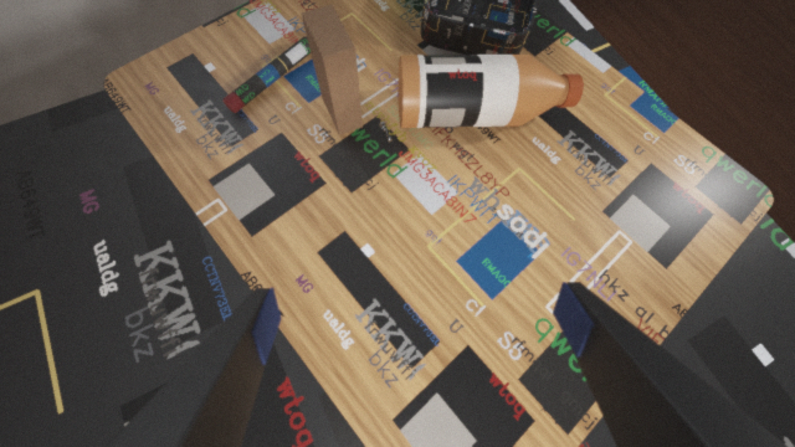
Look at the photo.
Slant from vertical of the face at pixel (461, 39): 0 deg
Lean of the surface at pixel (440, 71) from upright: 83 deg
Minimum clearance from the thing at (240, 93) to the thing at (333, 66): 1.9 inches
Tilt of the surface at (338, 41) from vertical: 90 deg
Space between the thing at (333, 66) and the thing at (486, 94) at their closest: 1.5 inches
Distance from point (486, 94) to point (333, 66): 5.2 inches
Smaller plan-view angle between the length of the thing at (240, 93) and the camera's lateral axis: 50 deg
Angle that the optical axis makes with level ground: 70 deg
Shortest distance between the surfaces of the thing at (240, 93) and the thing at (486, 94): 4.0 inches
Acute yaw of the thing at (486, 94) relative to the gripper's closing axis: 2 deg
